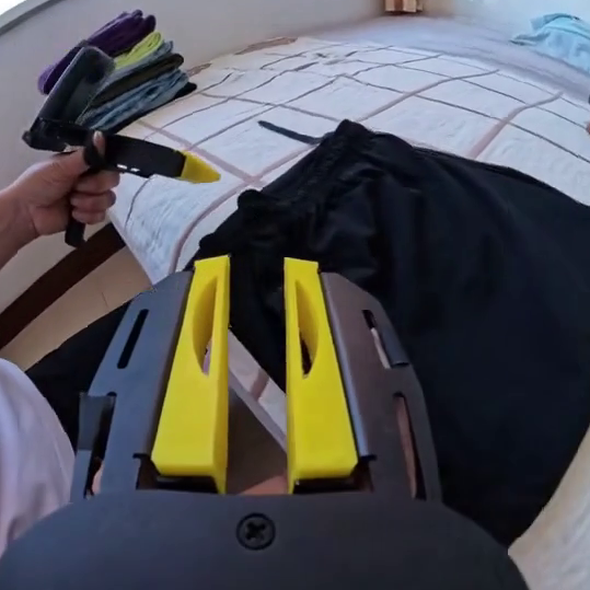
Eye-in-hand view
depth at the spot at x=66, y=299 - 140.7 cm
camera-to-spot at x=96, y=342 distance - 45.4 cm
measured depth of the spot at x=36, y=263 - 125.6 cm
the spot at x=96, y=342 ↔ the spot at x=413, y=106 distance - 76.0 cm
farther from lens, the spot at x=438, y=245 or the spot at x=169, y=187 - The spot at x=169, y=187
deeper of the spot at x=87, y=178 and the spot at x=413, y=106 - The spot at x=413, y=106
